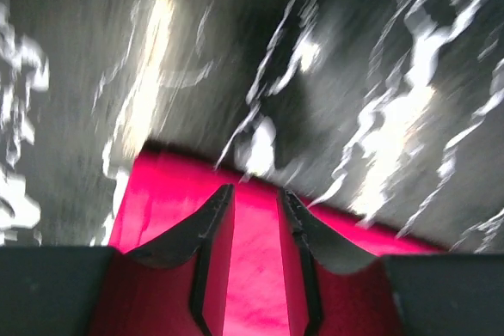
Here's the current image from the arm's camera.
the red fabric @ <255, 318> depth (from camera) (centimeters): 20
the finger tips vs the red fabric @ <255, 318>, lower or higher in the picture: higher
